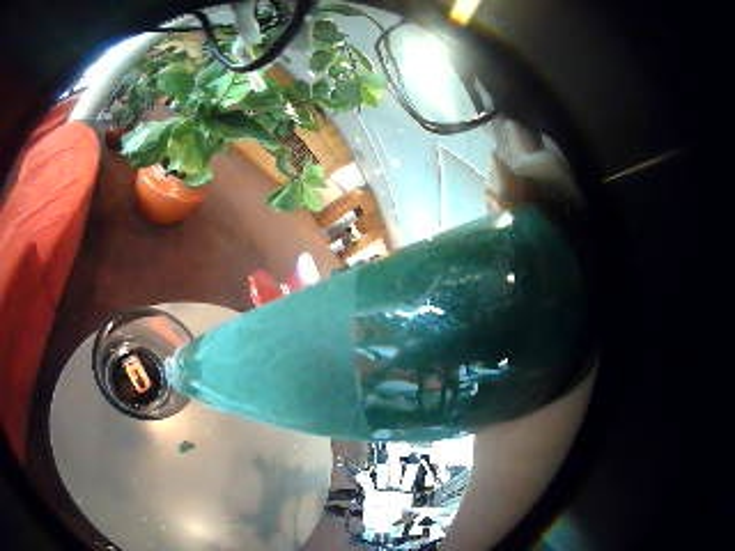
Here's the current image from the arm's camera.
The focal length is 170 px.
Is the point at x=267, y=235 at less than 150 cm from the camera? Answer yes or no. No.
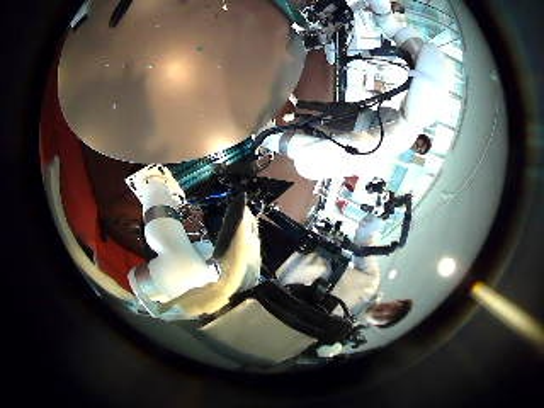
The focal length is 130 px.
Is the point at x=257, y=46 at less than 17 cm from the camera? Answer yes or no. No.
